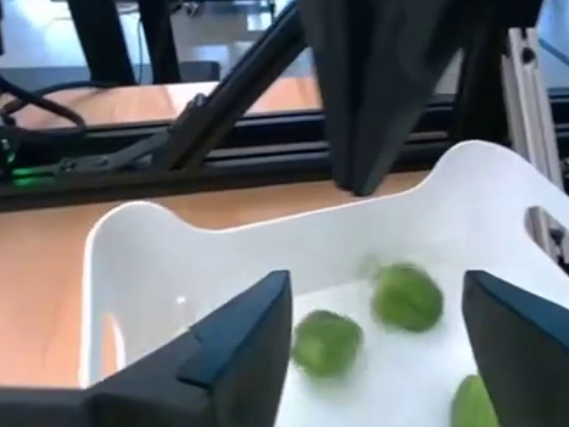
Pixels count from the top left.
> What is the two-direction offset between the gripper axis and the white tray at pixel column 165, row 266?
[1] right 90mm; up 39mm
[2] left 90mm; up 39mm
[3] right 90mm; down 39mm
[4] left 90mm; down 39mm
[4] left 90mm; down 39mm
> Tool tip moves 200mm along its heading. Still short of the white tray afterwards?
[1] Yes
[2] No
[2] No
